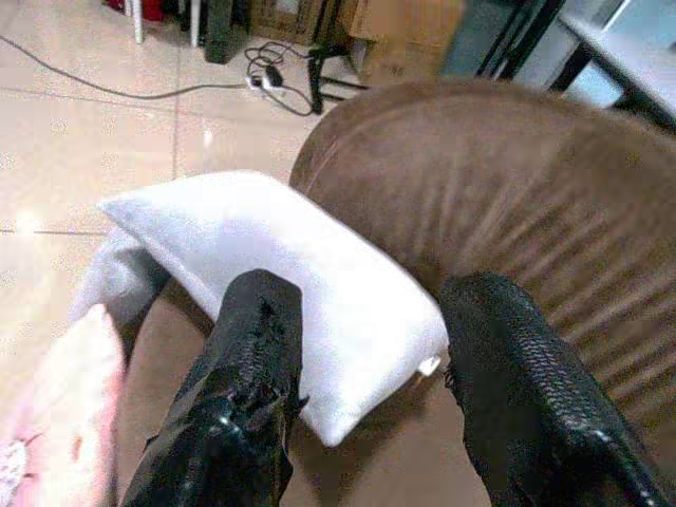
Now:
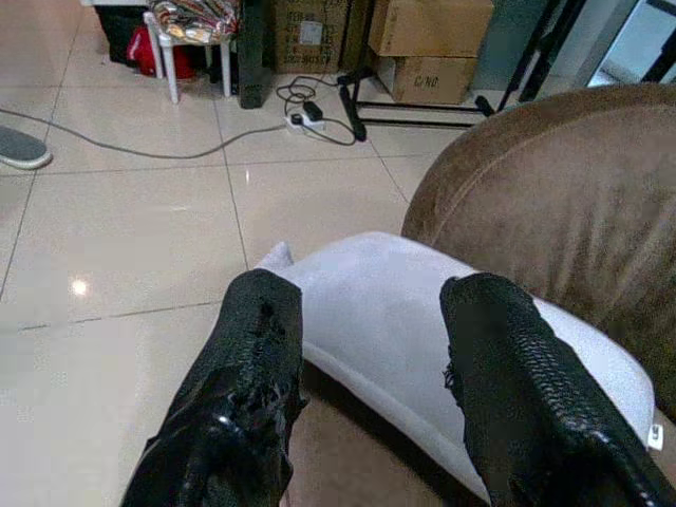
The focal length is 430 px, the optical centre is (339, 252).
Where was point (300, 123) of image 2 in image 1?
[259, 85]
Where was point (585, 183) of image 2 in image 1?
[440, 158]
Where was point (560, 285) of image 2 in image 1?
[414, 250]
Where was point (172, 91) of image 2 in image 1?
[137, 30]
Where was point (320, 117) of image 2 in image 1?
[280, 84]
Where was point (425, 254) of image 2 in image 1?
[283, 193]
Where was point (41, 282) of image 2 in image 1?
out of view
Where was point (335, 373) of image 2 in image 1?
[177, 278]
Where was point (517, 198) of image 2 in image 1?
[380, 161]
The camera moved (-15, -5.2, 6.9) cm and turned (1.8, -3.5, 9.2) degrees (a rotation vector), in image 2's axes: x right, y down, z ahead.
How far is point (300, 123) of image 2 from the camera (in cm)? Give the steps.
In image 1: (259, 85)
Lens distortion: small
Corrected for the turn = (259, 85) rotated by (-1.8, 3.5, -9.2) degrees = (263, 115)
Shift in x = 263 - 300 = -37 px
Pixels from centre = 263 - 339 = -76 px
Depth = (focal length * move right - pixels from centre * move ahead) / shift = (430 * (-15) - (-76) * 6.9) / (-37) = (-6450 - (-524.4)) / (-37) = -5925.6 / (-37) = 160.2 cm
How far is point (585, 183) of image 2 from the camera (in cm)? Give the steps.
In image 1: (440, 158)
Lens distortion: small
Corrected for the turn = (440, 158) rotated by (-1.8, 3.5, -9.2) degrees = (452, 154)
Shift in x = 452 - 585 = -133 px
Pixels from centre = 452 - 339 = 113 px
Depth = (focal length * move right - pixels from centre * move ahead) / shift = (430 * (-15) - 113 * 6.9) / (-133) = (-6450 - 779.7) / (-133) = -7229.7 / (-133) = 54.4 cm
